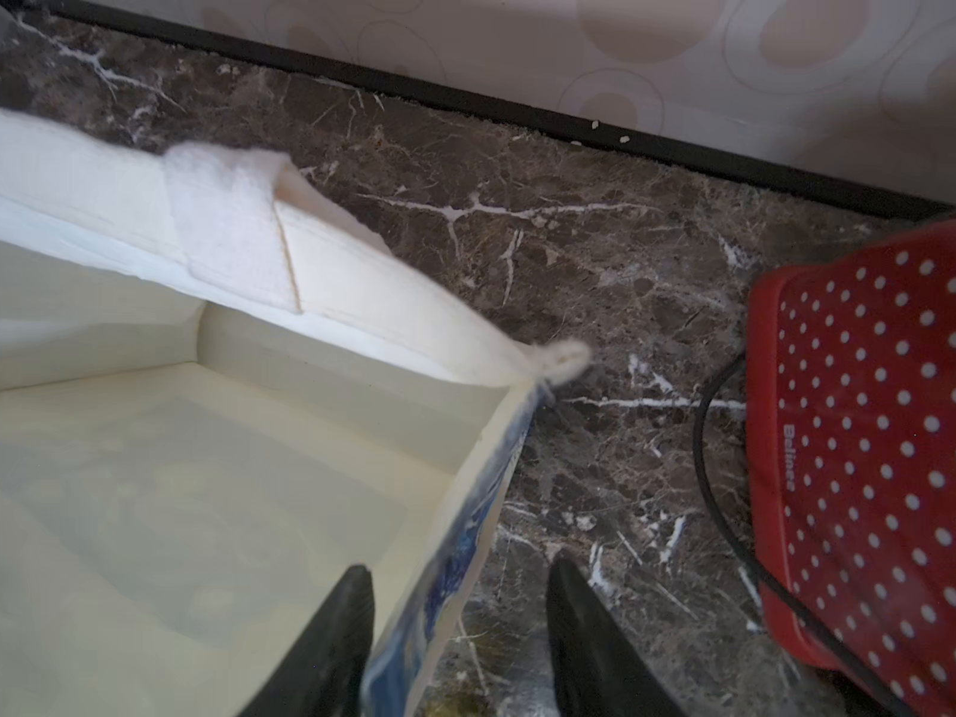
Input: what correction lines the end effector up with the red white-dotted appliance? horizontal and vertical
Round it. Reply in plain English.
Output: Pointing the fingers straight at the red white-dotted appliance calls for a shift of 23 centimeters to the right and 0 centimeters up.
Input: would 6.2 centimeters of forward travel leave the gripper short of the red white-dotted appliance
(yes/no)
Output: yes
